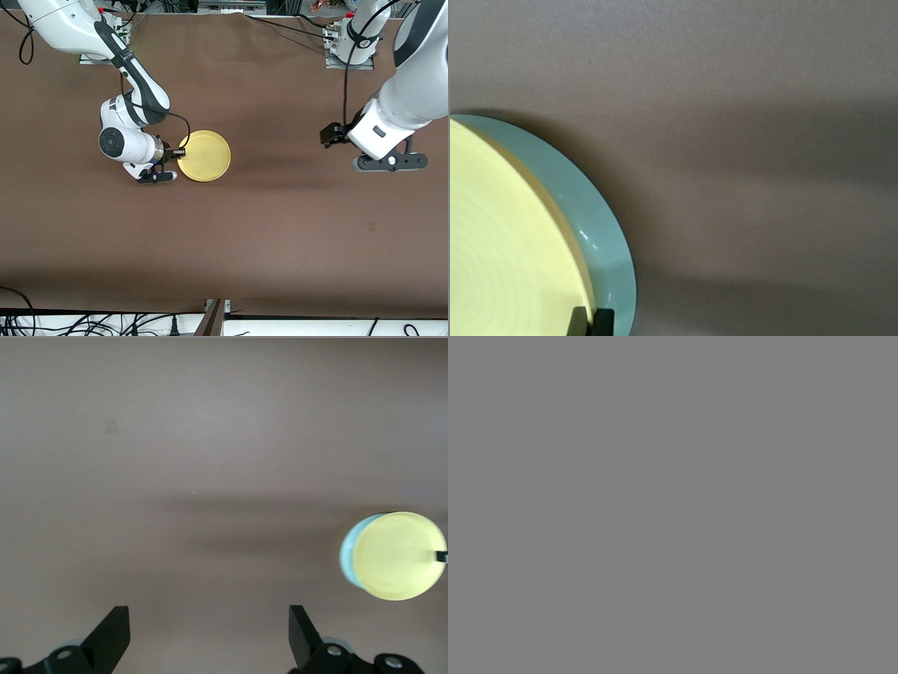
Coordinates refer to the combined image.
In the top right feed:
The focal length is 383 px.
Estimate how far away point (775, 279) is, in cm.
17.7
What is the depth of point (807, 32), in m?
0.140
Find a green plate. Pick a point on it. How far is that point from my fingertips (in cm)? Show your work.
Where the fingertips would meet: at (596, 332), depth ≈ 16.4 cm
Green plate: at (599, 241), depth ≈ 18.1 cm
Ahead = object depth - fingertip depth = 18.1 - 16.4 = 1.7 cm
Right of the fingertips ≈ 0.1 cm
Down from the fingertips ≈ -3.7 cm
Distance = sqrt(ahead^2 + right^2 + down^2) = sqrt(1.7^2 + 0.1^2 + (-3.7)^2) = 4.1 cm
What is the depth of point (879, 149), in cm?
14.6
